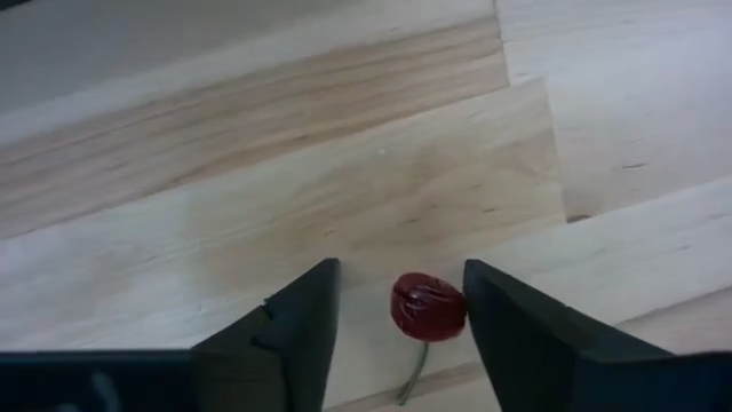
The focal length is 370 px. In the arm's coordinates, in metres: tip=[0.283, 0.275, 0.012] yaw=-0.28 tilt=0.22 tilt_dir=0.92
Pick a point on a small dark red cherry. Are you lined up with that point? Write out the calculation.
Small dark red cherry: pixel (429, 308)
Going straight down, the gripper lands at: (403, 274)
Offset right in the picture ≈ 0.005 m
Offset up in the picture ≈ -0.005 m
Picture right, in the arm's axes = (cos(yaw), sin(yaw)) = (cos(-0.28), sin(-0.28)) = (0.961, -0.276)
Picture up, in the arm's axes = (-sin(yaw), cos(yaw)) = (0.276, 0.961)
Move = offset right · picture right + offset up · picture up = 0.005 · (0.961, -0.276) + (-0.005) · (0.276, 0.961) = (0.003, -0.006) m
Target = tip + move = (0.283, 0.275) + (0.003, -0.006) = (0.286, 0.269) m
Distance to move = √(0.003² + (-0.006)²) = 0.007 m
Lined up (within 0.02 m)? 0.007 < 0.02, so yes
